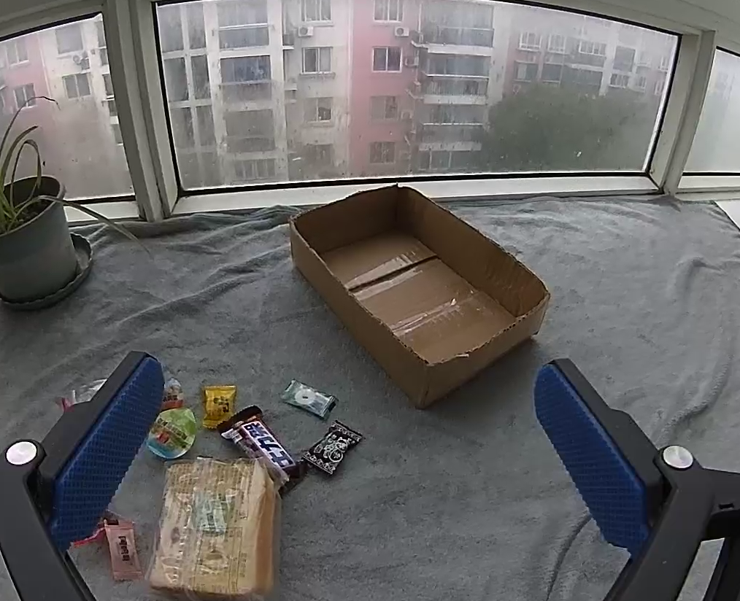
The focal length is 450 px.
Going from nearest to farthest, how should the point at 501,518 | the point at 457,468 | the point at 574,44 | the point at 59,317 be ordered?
the point at 501,518 < the point at 457,468 < the point at 59,317 < the point at 574,44

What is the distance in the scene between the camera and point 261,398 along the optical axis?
39.3 centimetres

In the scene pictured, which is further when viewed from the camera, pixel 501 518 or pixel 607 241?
pixel 607 241

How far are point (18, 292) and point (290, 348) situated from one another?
1.127 feet

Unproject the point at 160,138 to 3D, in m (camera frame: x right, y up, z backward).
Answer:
(-0.276, 0.207, -0.517)

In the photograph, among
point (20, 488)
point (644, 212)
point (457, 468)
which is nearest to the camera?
point (20, 488)

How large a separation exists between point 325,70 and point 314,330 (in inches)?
13.23

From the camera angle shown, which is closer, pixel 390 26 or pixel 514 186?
pixel 390 26

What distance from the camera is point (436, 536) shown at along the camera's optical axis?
304 mm

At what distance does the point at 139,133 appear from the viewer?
1.593ft

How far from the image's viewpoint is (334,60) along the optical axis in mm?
522

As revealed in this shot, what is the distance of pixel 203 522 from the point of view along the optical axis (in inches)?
10.44

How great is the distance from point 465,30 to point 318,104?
22.8 centimetres

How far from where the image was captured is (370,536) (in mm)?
304

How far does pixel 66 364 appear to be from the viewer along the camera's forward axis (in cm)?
39.2

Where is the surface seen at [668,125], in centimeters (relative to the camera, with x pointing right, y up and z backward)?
(55.3, 29.2, -64.2)

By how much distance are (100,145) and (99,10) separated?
0.199 m

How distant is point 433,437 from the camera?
37.2 centimetres

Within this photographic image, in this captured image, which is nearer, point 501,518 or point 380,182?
point 501,518

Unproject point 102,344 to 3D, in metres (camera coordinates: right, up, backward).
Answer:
(-0.280, -0.056, -0.417)

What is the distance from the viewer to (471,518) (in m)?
0.314

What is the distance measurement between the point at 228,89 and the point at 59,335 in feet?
1.239

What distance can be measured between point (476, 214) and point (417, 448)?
0.387 metres
